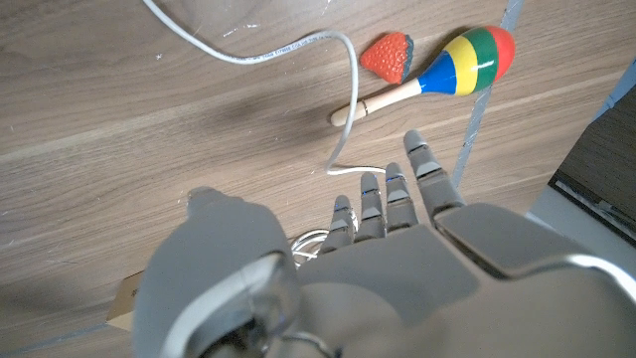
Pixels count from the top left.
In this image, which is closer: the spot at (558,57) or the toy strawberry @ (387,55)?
The toy strawberry @ (387,55).
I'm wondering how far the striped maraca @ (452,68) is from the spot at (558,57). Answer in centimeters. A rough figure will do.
19 centimeters.
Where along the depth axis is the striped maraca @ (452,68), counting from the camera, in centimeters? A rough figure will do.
22 centimeters.
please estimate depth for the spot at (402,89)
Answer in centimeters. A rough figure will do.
25 centimeters.
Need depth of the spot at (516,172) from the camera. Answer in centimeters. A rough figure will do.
41 centimeters.
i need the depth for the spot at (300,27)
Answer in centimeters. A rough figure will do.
21 centimeters.
